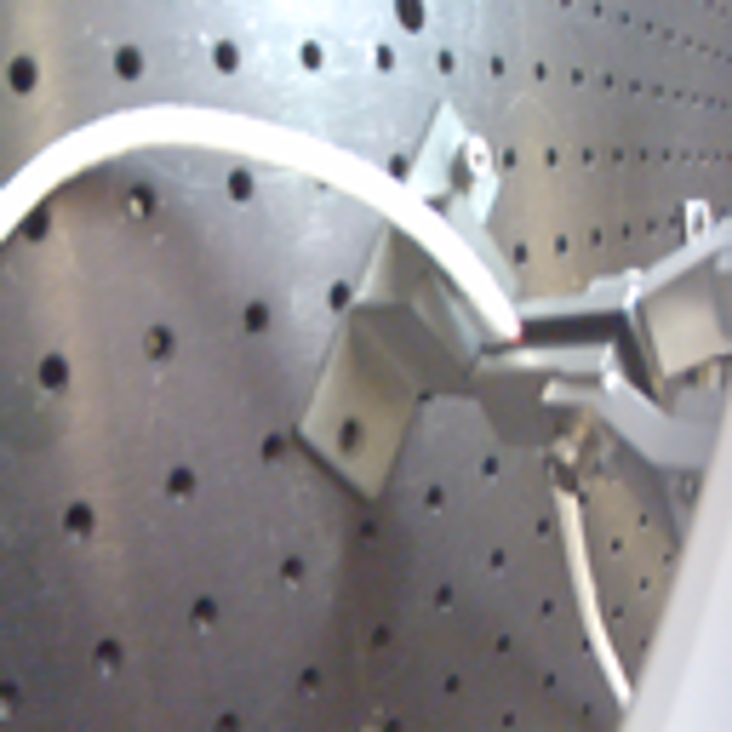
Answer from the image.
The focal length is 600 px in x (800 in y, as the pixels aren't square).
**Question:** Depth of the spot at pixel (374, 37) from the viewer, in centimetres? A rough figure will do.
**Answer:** 16

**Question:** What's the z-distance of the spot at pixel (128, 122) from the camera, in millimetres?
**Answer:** 106

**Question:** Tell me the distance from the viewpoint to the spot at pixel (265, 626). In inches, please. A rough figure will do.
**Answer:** 6

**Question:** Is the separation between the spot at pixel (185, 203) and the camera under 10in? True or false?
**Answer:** True

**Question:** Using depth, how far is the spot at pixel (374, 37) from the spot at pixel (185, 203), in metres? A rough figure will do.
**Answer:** 0.07

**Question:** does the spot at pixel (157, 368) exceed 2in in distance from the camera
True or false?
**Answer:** True

